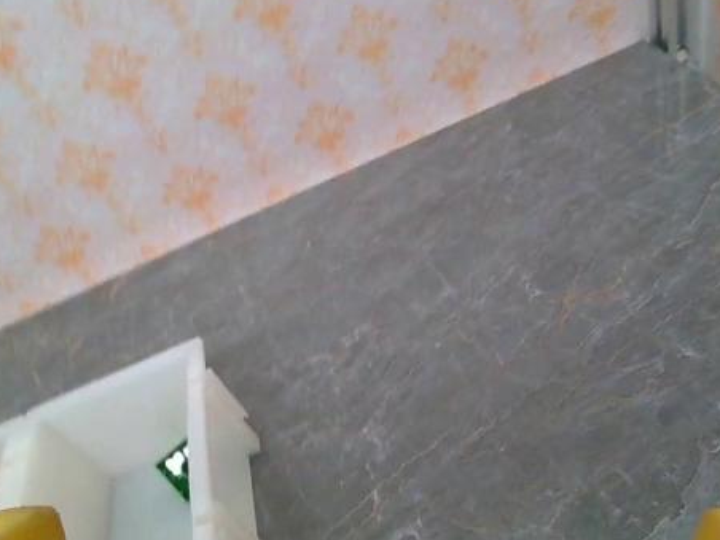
pixel 239,313 depth estimate	51 cm
range pixel 609,384 to pixel 598,242	12 cm
pixel 609,384 depth	34 cm
lens-to-pixel 451,10 distance	57 cm
farther from viewpoint pixel 445,357 vs pixel 142,18	pixel 142,18
pixel 598,242 z-depth	42 cm
pixel 582,125 depth value	53 cm
